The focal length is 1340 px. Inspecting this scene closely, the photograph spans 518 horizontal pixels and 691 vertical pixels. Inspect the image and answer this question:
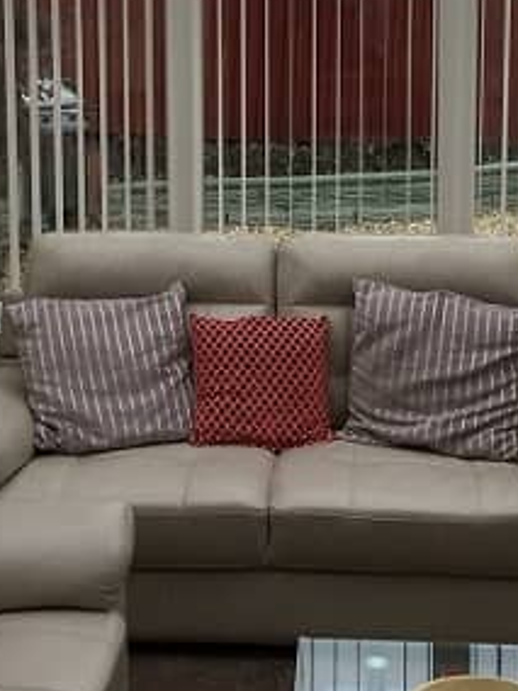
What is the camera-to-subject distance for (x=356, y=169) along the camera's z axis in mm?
4844

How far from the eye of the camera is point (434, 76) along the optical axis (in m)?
4.73

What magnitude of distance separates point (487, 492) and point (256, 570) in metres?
0.66

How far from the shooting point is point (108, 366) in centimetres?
405

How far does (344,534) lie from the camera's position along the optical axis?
360cm

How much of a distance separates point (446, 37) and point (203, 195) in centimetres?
105

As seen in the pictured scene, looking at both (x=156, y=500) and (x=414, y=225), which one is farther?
(x=414, y=225)

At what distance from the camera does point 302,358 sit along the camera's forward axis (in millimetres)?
4103

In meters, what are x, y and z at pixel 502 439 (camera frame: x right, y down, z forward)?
(0.71, 0.27, 3.98)

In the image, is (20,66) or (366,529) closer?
(366,529)

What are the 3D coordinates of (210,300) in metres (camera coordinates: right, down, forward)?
(-0.15, -0.14, 4.26)

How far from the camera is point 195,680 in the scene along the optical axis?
3636 millimetres

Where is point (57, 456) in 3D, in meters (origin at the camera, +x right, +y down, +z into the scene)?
(-0.59, 0.32, 3.99)

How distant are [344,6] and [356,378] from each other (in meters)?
1.41

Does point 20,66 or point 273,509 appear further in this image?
point 20,66

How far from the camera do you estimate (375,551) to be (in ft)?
11.8

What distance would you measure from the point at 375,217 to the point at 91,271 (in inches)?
46.0

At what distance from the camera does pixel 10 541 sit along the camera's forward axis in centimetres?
298

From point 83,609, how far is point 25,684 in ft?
1.15

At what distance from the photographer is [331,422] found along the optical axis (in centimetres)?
420

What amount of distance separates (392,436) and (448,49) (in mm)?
1487
